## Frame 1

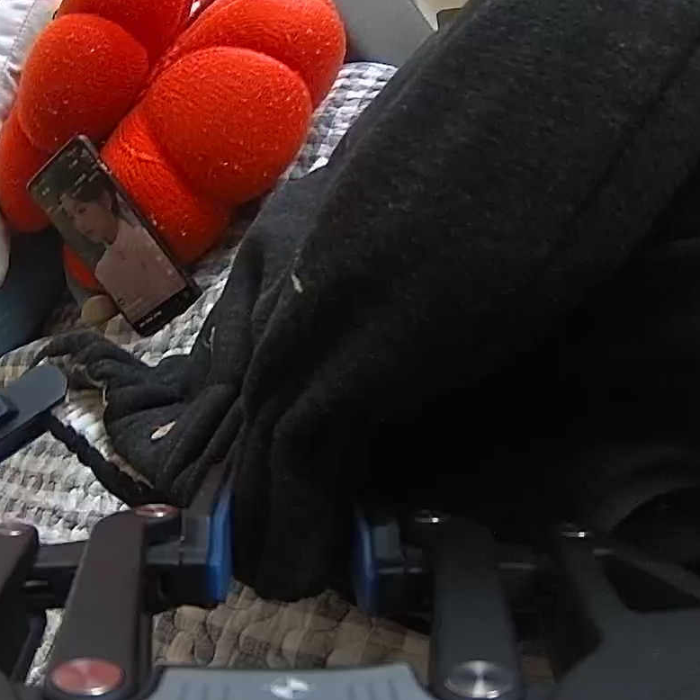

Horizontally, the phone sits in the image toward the left.
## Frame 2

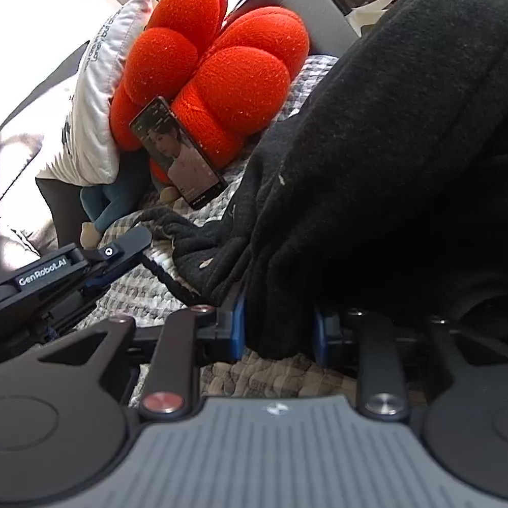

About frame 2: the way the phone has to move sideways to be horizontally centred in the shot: right.
